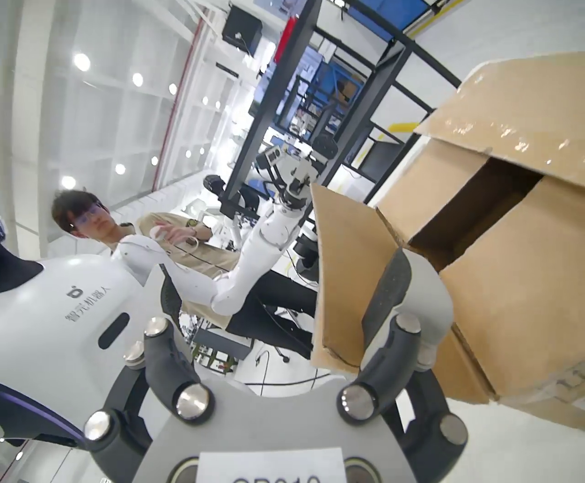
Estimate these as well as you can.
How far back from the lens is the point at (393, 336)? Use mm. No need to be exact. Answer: 66
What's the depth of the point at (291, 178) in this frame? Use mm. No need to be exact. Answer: 510
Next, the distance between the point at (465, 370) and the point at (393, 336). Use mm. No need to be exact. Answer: 134
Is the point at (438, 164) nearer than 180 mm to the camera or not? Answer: nope
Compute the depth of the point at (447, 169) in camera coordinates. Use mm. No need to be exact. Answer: 245
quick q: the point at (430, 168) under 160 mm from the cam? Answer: nope
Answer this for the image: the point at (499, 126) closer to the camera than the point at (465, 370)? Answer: nope
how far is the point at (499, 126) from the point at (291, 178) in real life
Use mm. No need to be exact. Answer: 380
